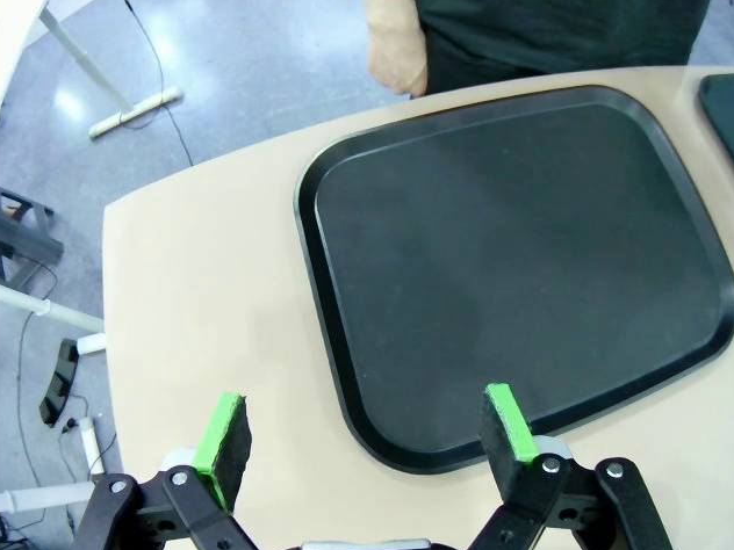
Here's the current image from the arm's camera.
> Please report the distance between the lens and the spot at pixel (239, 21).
161.8 centimeters
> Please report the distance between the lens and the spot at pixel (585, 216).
30.5 centimeters
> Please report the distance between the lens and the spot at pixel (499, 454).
10.9 centimeters
